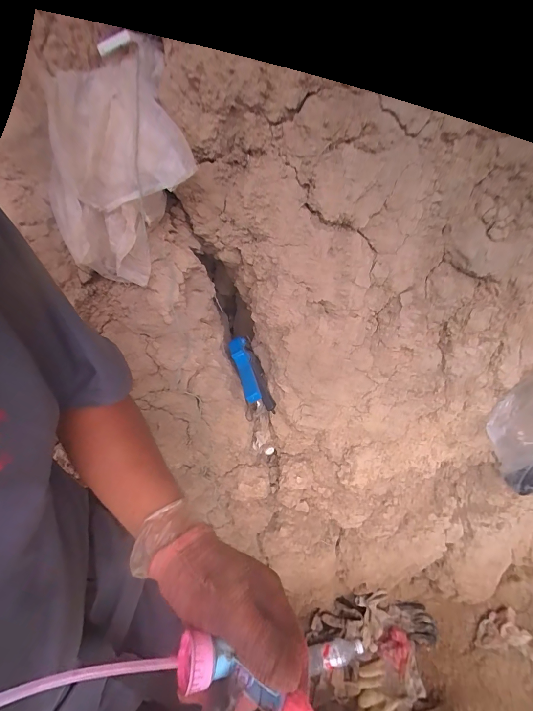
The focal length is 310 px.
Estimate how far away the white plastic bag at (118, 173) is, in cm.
38.7
